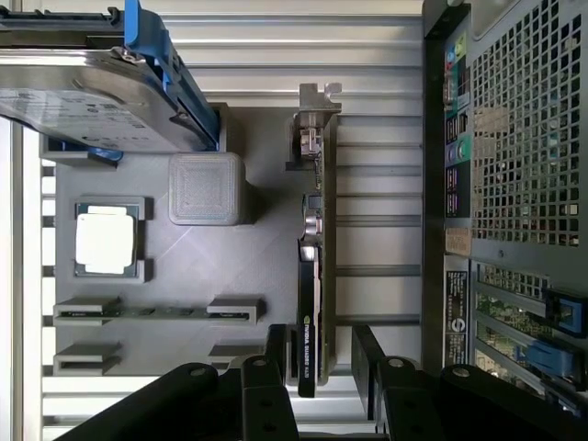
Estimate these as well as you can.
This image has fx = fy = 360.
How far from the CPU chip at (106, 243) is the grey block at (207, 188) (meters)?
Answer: 0.163 m
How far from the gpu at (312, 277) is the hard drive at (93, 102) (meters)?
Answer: 0.142 m
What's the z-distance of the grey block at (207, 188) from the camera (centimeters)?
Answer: 14.1 cm
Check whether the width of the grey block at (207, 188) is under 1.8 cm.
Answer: no
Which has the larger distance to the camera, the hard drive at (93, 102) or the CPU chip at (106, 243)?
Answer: the CPU chip
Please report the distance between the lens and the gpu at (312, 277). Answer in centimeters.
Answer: 20.6 cm
